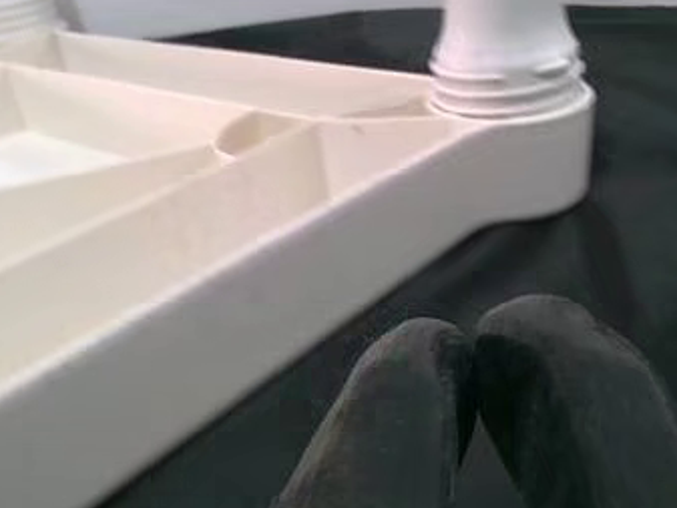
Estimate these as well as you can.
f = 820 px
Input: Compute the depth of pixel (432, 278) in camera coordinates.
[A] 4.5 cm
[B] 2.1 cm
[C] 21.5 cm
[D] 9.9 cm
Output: C
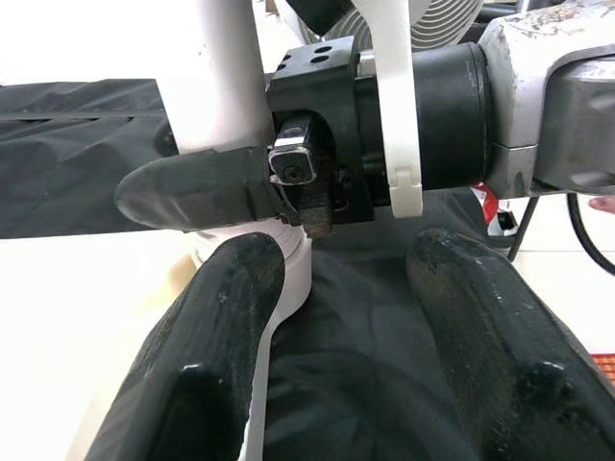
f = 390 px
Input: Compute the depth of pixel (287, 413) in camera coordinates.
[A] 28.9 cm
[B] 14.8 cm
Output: B
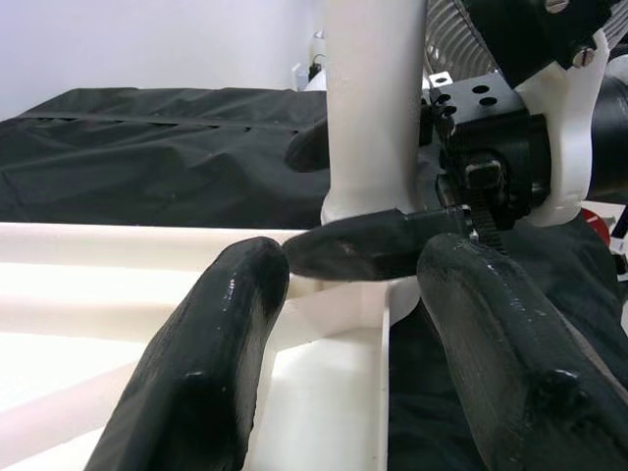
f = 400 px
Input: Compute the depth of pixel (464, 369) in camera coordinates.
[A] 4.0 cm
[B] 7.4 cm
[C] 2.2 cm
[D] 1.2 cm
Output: B
